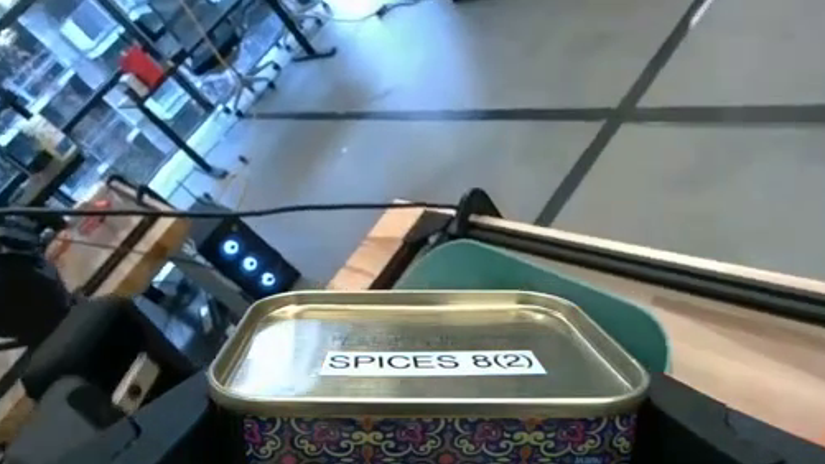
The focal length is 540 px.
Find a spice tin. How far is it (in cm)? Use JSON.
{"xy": [427, 422], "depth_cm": 7.5}
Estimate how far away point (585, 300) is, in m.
0.440
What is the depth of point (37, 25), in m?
3.881
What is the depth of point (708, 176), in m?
1.568
